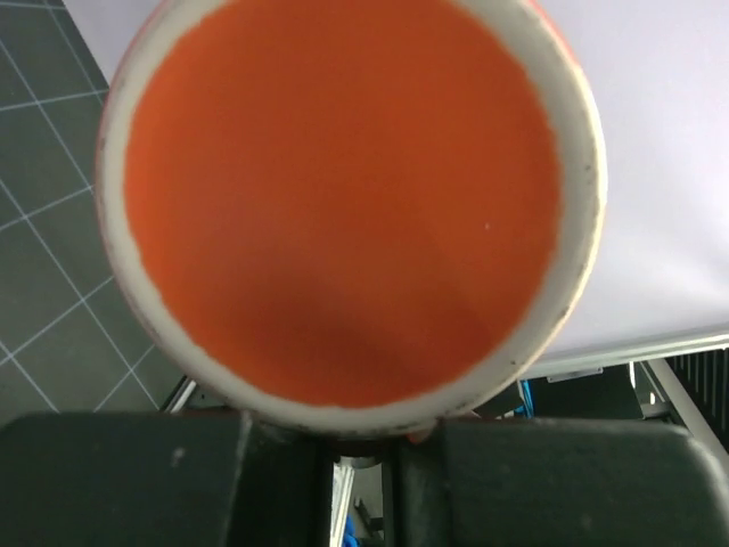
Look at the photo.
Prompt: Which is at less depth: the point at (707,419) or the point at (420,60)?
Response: The point at (420,60).

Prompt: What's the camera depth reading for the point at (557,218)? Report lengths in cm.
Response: 6.8 cm.

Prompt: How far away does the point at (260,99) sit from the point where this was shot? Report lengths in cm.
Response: 7.1 cm.

